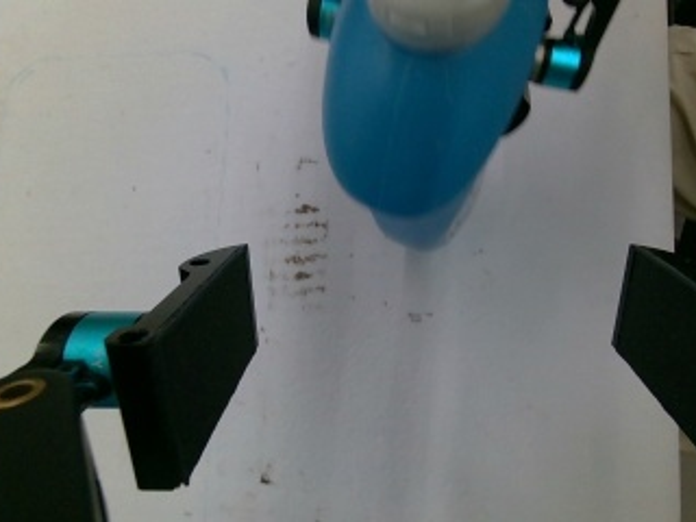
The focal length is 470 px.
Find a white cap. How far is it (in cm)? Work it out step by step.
Position in the image: (427, 25)
Opposite edges: (381, 26), (492, 26)
Span in pixels = 492 - 381 = 111 px
Physical span ≈ 2.3 cm
Depth = focal length · physical span / span in pixels = 470 · 2.3 / 111 = 9.7 cm
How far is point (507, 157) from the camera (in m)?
0.31
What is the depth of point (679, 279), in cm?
8.5
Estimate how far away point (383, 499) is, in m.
0.30
